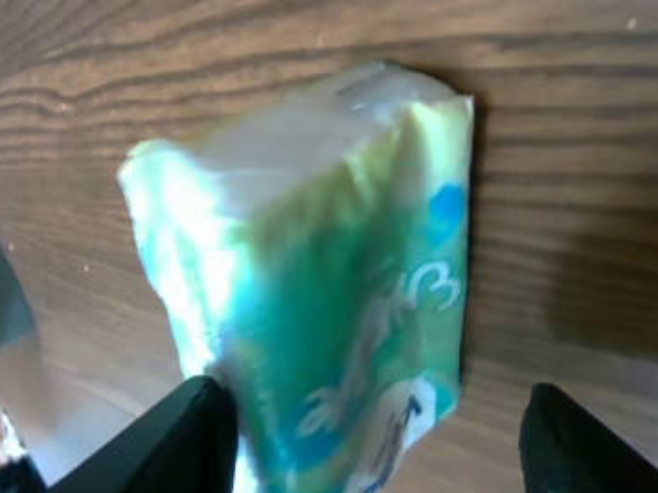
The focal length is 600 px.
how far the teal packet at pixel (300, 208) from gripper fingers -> Around 3.7 cm, I'd say.
